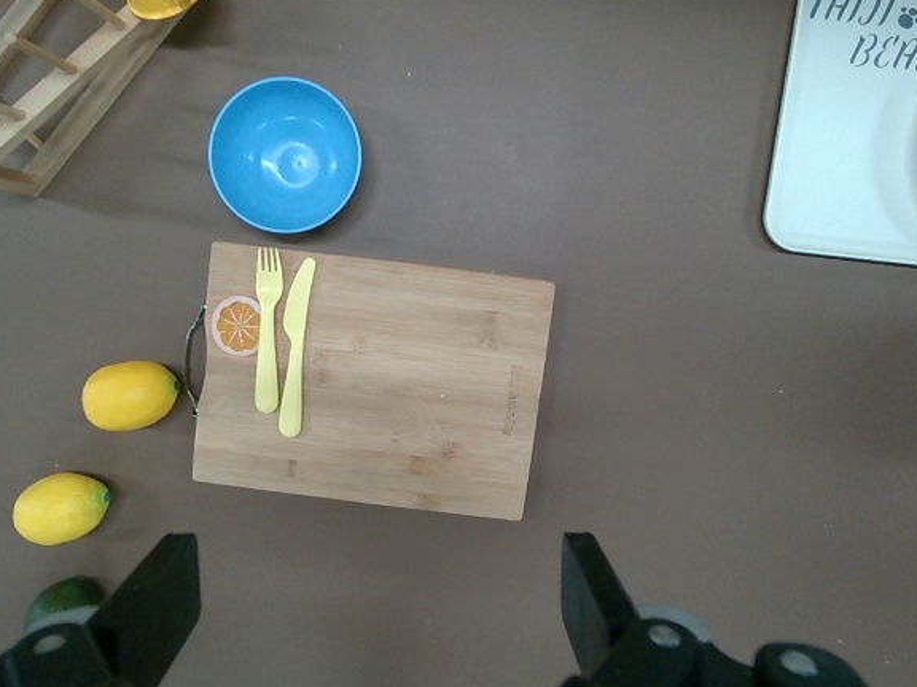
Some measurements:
Query: How far does the pale yellow knife at (290, 422) sit to either side of the jaws? Reply in plain English.
Result: Measured sideways from the fingers, the position of the pale yellow knife at (290, 422) is 116 millimeters left.
Query: Does the TCP fall short of the pale yellow knife at (290, 422) after 900 millimeters along its heading? Return a boolean.
Result: false
Query: left or right to line up w/ the wooden cutting board at (424, 355)? Reply in plain English.
Result: The side of the gripper that the wooden cutting board at (424, 355) is on is the right.
